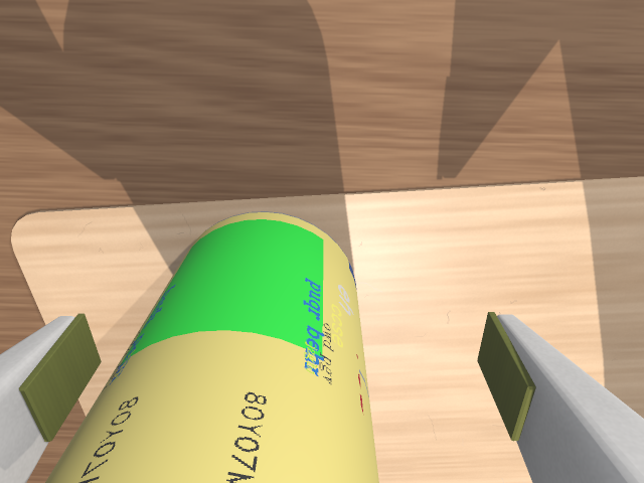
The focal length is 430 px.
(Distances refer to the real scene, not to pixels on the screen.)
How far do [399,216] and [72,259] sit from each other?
12.2 cm

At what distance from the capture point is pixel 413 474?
21.5 centimetres

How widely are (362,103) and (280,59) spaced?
0.029 m

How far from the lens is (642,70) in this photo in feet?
0.430

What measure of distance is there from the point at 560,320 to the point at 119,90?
7.16 inches

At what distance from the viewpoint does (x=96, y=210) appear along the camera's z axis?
0.152 meters

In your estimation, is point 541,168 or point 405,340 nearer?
point 541,168

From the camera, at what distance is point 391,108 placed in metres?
0.137

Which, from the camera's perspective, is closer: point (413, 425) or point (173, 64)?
point (173, 64)

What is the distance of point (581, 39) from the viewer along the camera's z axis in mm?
127

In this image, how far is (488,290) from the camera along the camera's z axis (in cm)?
16.6

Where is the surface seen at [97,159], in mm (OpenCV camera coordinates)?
(-76, -28, 145)

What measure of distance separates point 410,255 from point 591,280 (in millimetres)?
71

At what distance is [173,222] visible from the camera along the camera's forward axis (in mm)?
154

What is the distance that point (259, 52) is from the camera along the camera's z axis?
0.130m

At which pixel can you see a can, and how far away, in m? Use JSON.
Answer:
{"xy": [238, 369], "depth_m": 0.080}

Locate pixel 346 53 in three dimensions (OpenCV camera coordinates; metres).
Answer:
(0.007, -0.057, 0.130)

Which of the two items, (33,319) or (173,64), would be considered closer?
(173,64)
